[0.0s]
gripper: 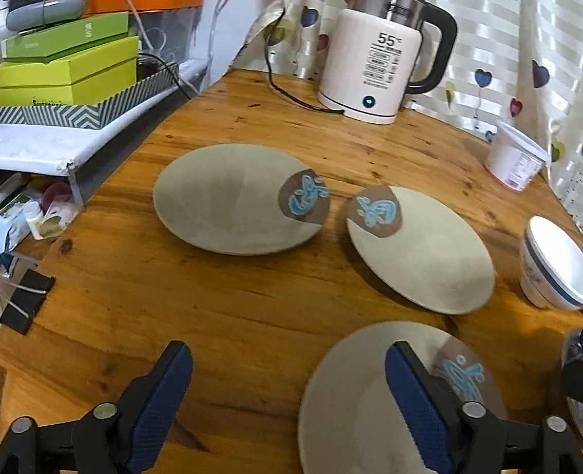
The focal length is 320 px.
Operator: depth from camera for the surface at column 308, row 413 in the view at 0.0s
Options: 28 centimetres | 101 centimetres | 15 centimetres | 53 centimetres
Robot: 15 centimetres
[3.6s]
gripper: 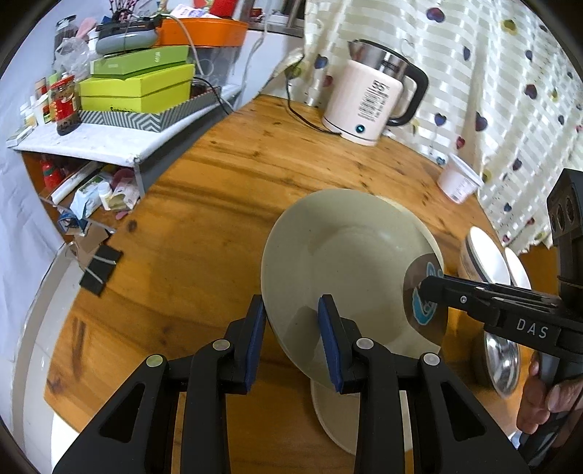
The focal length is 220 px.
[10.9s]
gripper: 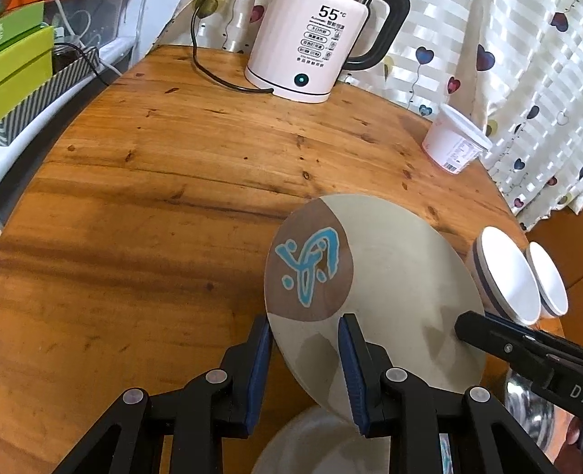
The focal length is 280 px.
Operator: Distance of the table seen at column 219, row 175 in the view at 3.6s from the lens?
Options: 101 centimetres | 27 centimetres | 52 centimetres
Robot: 27 centimetres
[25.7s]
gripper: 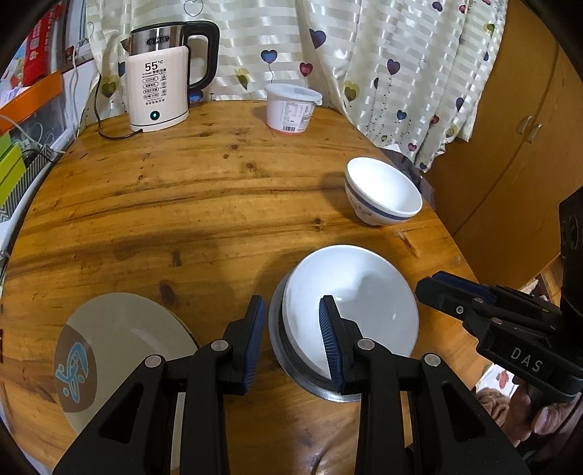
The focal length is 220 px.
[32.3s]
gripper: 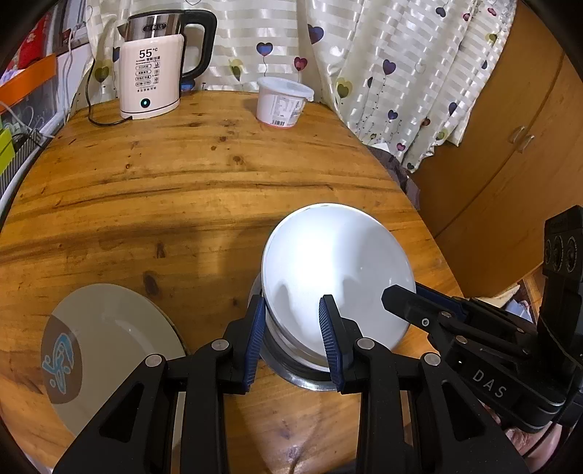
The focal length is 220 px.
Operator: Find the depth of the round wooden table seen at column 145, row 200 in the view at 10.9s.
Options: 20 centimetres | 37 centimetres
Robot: 20 centimetres
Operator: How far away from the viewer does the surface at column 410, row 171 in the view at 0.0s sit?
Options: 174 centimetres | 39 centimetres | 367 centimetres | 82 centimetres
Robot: 39 centimetres
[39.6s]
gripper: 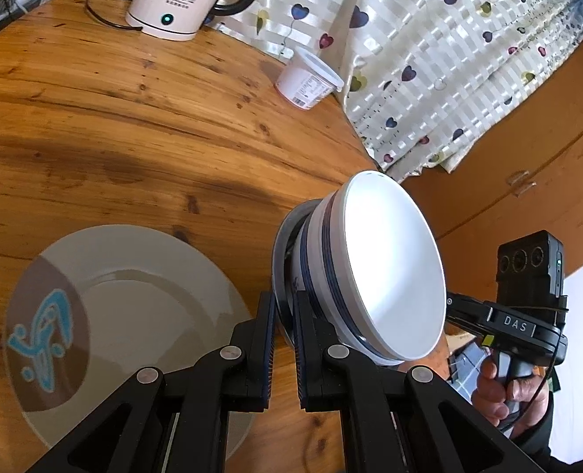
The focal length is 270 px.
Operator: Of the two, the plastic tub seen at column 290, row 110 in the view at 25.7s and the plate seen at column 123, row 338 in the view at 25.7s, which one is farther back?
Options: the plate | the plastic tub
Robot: the plastic tub
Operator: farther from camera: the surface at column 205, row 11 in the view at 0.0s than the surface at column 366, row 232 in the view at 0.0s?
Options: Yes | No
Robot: Yes
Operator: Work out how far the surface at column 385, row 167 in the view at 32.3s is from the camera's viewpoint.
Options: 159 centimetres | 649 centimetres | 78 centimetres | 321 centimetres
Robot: 78 centimetres
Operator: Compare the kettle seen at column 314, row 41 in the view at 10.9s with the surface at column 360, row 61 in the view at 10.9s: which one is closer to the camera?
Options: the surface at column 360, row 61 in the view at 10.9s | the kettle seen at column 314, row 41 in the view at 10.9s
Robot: the kettle seen at column 314, row 41 in the view at 10.9s
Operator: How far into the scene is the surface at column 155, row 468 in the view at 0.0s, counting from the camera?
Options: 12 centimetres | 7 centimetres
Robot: 12 centimetres
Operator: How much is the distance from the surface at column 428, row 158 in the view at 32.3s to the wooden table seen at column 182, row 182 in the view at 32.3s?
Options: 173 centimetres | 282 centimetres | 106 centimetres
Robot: 106 centimetres
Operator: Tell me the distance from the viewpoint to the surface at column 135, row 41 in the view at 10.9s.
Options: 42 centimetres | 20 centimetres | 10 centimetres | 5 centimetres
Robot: 42 centimetres
